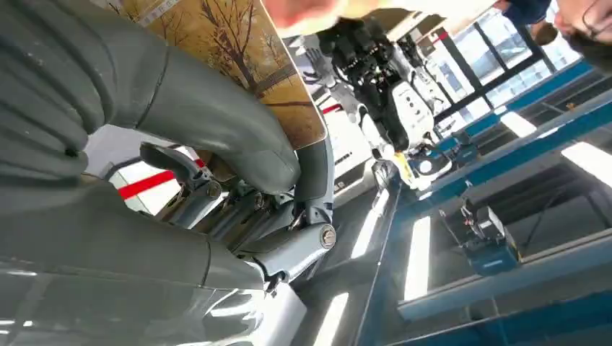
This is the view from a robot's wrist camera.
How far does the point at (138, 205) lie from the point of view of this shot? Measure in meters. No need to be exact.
Estimated at 3.06 meters.
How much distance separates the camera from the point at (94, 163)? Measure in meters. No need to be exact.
Maybe 2.75 meters.
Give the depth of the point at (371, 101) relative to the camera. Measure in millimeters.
Maybe 1903 millimeters.
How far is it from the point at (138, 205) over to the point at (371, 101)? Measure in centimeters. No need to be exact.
It's about 246 centimeters.
